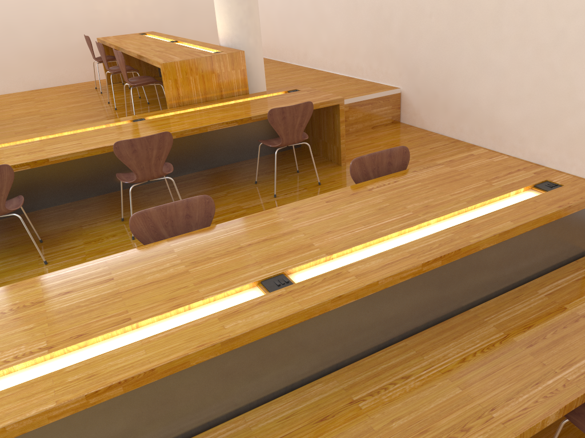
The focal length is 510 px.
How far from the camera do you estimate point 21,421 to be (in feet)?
4.24

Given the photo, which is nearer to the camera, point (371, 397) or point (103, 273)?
point (371, 397)

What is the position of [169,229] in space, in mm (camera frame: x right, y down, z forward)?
(-554, 48, 2279)

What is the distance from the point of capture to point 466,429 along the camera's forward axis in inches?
60.5

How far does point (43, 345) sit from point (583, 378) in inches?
68.7

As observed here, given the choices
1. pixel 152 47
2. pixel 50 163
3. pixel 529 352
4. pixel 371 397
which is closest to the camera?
pixel 371 397

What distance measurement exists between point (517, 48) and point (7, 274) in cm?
411

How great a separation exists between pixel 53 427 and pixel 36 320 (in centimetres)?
44

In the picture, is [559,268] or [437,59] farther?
[437,59]

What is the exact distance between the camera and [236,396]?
1636mm

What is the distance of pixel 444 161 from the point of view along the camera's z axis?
272 cm

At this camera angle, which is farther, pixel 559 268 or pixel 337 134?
pixel 337 134

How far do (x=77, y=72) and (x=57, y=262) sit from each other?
15.9 ft

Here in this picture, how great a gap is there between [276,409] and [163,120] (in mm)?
2877

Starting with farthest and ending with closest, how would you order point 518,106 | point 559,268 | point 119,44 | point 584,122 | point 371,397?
point 119,44, point 518,106, point 584,122, point 559,268, point 371,397

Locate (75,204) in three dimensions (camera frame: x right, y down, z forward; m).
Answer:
(-1.77, -0.12, 4.15)

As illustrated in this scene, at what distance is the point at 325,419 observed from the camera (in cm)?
161

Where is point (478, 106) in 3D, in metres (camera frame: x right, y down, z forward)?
(1.69, -1.03, 4.61)

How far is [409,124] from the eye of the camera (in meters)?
5.52

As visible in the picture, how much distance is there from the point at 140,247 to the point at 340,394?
995mm

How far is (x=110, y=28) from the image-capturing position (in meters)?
7.22

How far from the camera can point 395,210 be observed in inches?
87.8

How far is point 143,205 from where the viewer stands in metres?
4.03
